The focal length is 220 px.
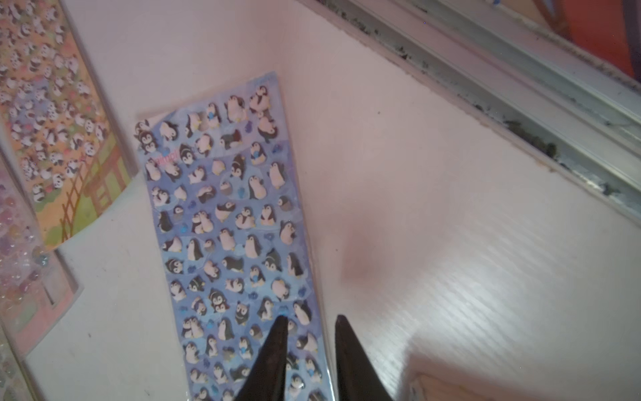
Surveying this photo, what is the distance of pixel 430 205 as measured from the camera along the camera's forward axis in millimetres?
100

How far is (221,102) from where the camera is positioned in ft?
0.41

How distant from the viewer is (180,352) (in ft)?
0.47

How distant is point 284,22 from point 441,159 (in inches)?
3.87

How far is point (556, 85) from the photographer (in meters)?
0.09

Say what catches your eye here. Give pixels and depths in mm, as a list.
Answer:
- penguin sheet (235, 226): 127 mm

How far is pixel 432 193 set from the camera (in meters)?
0.10

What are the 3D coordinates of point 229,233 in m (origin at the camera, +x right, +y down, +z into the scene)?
(-0.046, 0.018, 0.128)

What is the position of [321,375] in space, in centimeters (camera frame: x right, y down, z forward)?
(0.6, 8.6, 11.9)

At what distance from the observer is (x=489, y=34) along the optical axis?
3.91 inches

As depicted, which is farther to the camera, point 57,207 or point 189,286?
point 57,207

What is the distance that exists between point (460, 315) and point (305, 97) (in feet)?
0.39

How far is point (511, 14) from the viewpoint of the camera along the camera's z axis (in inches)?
3.89

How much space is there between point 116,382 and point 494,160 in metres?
0.27

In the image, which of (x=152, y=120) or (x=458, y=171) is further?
(x=152, y=120)

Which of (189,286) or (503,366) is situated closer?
(503,366)

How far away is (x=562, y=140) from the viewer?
93 millimetres

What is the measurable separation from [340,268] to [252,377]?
0.197 feet
